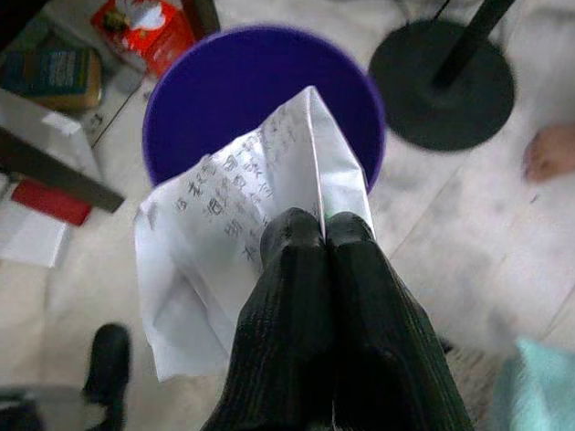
Operator: What distance separates point (285,141) from the camera? Measure in cm. Roughly is fine. Write numbers in words.
Robot: Thirteen centimetres
Operator: What's the distance between point (287,14) and point (285,141)? Measure in cm. Roughly is fine. Write numbers in words.
Robot: Eighty-one centimetres
Operator: Estimate how far from the lens point (373,112) is. Measure in cm. Roughly is fine. Write numbers in words.
Robot: Forty-three centimetres
